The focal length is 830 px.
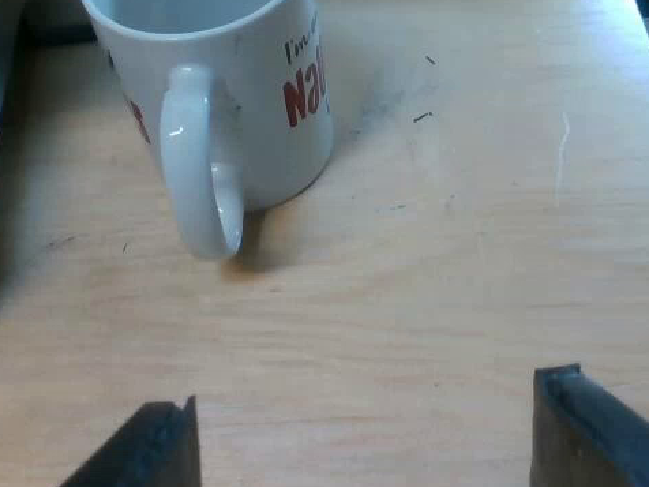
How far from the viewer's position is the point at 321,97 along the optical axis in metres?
0.33

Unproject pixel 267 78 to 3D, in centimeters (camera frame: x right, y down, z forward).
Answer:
(-2.0, -5.8, 29.4)

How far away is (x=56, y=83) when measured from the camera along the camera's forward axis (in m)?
0.41

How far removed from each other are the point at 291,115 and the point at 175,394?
0.11 meters

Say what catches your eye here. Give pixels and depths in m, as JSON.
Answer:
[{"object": "white ceramic mug", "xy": [221, 38], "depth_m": 0.274}]

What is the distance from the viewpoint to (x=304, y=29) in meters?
0.30

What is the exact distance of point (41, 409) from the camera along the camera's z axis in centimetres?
30.4

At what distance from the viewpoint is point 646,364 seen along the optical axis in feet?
0.95

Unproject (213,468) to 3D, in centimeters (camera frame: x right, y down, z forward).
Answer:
(-3.8, 7.7, 28.4)

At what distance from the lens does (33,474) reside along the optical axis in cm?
29.0

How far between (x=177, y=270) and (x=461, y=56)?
0.545 feet

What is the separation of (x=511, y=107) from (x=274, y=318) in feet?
0.47

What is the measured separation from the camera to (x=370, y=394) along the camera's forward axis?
0.29 metres

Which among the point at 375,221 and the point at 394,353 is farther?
the point at 375,221

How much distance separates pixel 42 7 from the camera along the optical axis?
0.41 metres

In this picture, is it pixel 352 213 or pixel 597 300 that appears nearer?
pixel 597 300

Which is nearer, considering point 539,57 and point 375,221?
point 375,221

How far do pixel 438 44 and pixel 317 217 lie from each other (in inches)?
4.50
